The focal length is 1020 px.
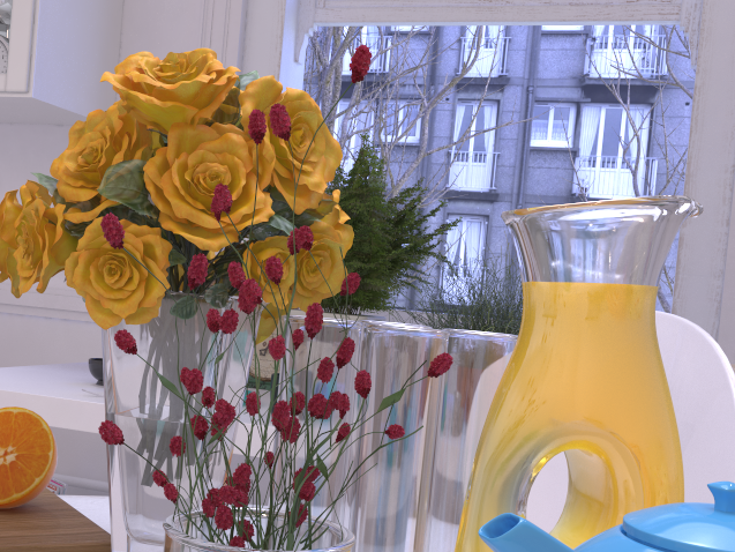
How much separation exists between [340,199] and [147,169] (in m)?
1.56

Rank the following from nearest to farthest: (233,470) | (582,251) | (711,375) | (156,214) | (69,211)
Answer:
(582,251) → (156,214) → (69,211) → (711,375) → (233,470)

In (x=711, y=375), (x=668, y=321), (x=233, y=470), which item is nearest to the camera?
(x=711, y=375)

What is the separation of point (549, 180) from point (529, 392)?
539 centimetres

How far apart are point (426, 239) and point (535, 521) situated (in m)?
0.91

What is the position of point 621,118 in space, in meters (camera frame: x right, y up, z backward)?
(1.37, 0.85, -5.71)

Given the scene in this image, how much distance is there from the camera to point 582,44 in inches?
228

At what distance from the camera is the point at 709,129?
2.41m

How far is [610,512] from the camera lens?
53 centimetres

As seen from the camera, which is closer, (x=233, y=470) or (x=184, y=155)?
(x=184, y=155)

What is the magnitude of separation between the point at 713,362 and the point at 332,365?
0.72 m

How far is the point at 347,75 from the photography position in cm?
614

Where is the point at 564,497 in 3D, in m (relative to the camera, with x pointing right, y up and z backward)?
(0.23, -0.26, -1.22)

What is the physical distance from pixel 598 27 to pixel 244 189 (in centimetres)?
552

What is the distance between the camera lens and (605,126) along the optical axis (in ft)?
18.8

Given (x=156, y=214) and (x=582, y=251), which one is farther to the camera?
(x=156, y=214)

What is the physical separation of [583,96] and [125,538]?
17.8ft

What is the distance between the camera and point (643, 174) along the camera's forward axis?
5664mm

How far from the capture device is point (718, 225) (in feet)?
7.86

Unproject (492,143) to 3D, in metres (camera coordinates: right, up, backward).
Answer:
(0.70, 0.74, -5.89)

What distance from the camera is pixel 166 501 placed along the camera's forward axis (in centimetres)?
63

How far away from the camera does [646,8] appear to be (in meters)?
2.56
